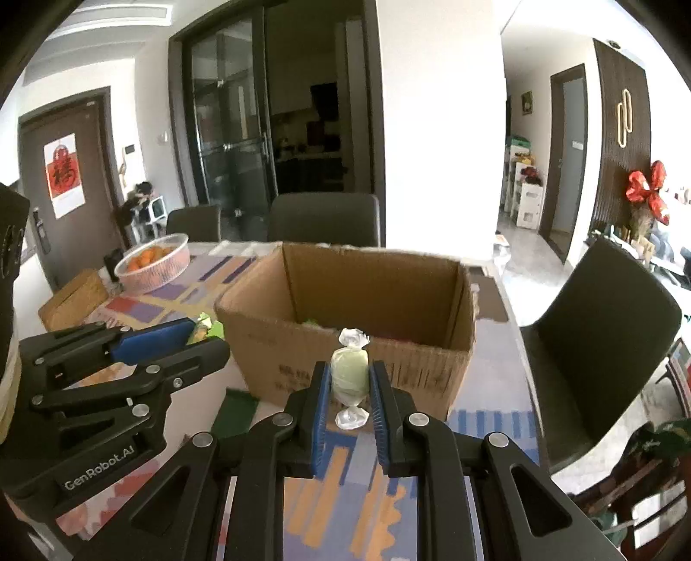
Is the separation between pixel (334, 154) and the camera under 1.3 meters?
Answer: No
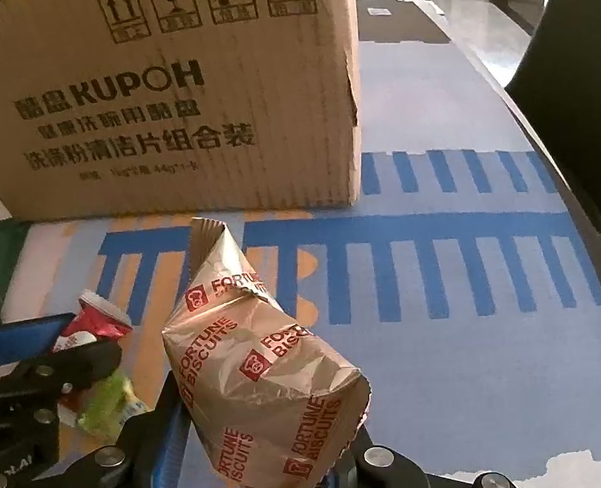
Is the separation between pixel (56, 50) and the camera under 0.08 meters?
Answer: No
